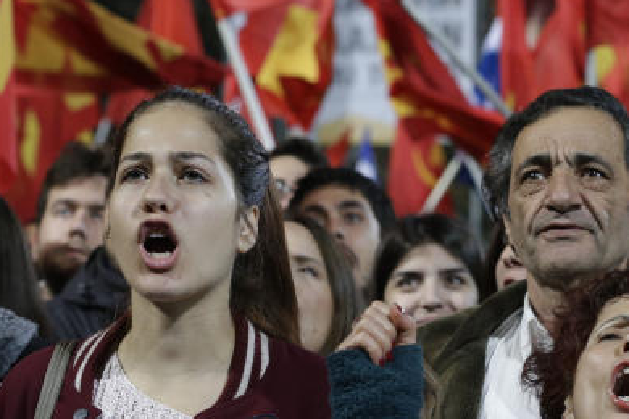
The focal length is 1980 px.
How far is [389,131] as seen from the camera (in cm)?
1651

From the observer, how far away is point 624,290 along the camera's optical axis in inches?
134

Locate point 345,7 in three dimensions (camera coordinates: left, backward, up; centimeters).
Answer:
(-27, -1715, 176)

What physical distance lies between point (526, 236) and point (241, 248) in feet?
2.56

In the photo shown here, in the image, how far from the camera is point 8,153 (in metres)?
7.64

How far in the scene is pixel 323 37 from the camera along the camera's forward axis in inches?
431

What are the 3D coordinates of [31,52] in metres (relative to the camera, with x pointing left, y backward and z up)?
(1.40, -9.80, 0.78)

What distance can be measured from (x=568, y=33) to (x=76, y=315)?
216 inches

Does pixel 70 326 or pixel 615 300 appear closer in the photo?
pixel 615 300

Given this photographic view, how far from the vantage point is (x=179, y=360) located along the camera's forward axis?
131 inches

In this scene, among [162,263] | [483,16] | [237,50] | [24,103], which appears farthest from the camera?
[483,16]

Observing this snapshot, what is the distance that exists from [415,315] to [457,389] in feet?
6.46

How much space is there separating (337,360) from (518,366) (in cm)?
102

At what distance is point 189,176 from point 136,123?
0.47 ft

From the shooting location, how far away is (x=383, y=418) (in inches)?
116

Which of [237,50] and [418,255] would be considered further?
[237,50]

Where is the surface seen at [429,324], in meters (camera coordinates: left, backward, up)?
(-0.24, -4.06, -0.24)

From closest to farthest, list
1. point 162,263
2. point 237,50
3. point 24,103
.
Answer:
point 162,263 < point 237,50 < point 24,103

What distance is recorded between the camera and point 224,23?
9152 millimetres

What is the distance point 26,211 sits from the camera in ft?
31.0

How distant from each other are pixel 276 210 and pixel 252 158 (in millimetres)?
189

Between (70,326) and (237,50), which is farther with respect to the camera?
(237,50)

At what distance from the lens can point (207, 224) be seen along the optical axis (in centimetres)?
330
